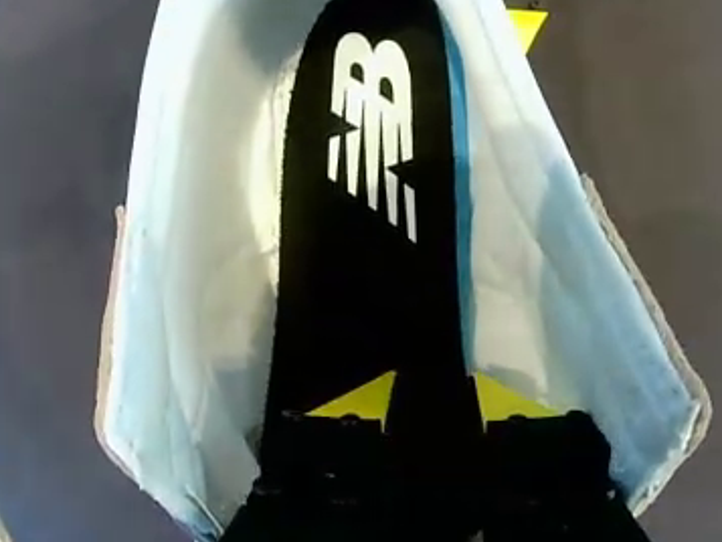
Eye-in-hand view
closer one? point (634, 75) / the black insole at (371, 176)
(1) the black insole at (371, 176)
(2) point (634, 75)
(1) the black insole at (371, 176)
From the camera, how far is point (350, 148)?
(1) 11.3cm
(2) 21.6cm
(1) 11.3cm
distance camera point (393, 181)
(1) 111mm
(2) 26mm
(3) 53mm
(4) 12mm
(1) 111mm
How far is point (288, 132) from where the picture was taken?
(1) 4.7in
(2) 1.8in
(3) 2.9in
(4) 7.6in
(1) 4.7in
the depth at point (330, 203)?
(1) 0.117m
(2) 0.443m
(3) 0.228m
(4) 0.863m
(1) 0.117m
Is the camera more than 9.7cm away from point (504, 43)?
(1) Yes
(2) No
(2) No
